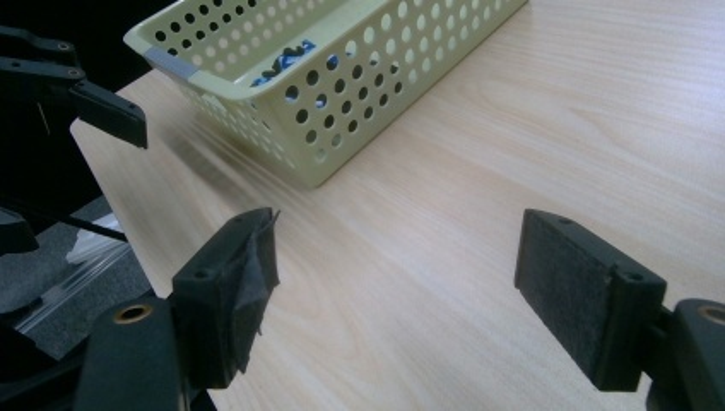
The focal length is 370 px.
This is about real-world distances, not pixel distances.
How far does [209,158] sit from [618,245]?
286 millimetres

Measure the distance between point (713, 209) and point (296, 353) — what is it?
0.677 ft

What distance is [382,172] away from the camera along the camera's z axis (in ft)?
0.796

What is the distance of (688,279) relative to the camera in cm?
15.5

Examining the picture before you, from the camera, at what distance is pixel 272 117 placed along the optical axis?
199 millimetres

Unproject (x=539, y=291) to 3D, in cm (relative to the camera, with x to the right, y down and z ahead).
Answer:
(4.4, 2.2, 9.2)

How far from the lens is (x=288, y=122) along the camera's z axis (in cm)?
20.5

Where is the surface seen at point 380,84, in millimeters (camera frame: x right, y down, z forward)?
(12, -78, 241)

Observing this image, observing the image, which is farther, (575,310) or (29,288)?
(29,288)

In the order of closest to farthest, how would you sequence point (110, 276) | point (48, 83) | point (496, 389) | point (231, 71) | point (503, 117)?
point (496, 389) < point (48, 83) < point (503, 117) < point (231, 71) < point (110, 276)

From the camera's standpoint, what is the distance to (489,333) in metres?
0.163

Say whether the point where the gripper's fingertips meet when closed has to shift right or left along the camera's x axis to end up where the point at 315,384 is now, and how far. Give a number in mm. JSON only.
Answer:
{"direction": "left", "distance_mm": 30}

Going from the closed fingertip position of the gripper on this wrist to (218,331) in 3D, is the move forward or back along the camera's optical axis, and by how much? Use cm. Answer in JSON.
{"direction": "back", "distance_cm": 4.6}

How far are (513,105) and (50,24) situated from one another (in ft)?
3.420

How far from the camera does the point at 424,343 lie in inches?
6.60

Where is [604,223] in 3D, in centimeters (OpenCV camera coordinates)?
(11.8, 0.9, 18.0)

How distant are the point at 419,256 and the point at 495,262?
1.48 inches

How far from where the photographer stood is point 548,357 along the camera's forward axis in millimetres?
151

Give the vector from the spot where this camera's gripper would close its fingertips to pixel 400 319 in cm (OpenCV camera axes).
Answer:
(1.0, 4.8, 6.5)

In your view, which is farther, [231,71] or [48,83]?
[231,71]

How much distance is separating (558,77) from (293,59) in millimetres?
206

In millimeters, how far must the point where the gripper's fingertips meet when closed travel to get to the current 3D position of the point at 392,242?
96

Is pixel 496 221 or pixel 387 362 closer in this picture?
pixel 387 362

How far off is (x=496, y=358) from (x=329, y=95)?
160 mm

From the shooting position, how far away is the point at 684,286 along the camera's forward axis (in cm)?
15.3

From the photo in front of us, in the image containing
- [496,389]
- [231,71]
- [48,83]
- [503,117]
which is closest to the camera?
[496,389]

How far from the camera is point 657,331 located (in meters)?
0.065
